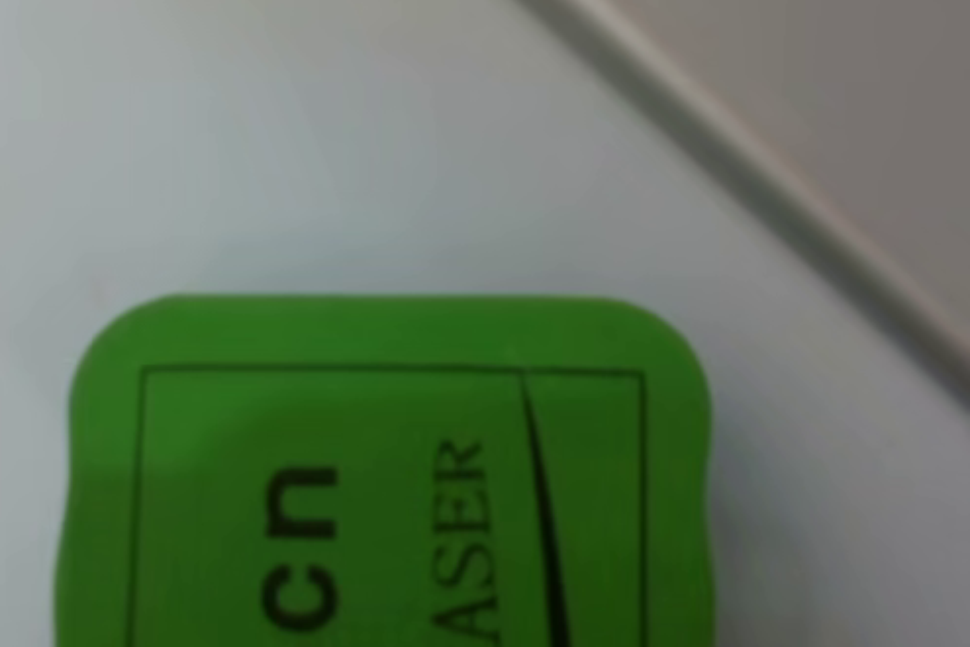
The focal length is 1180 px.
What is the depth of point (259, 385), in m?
0.092
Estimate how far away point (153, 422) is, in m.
0.092
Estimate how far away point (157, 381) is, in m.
0.092
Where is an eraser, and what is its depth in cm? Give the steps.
Position in the image: (385, 604)
Opposite edges: (57, 597), (712, 597)
Span in pixels = 712 - 57 = 655 px
True span ≈ 5.1 cm
Distance from the camera = focal length · true span / span in pixels = 1180 · 5.1 / 655 = 9.2 cm
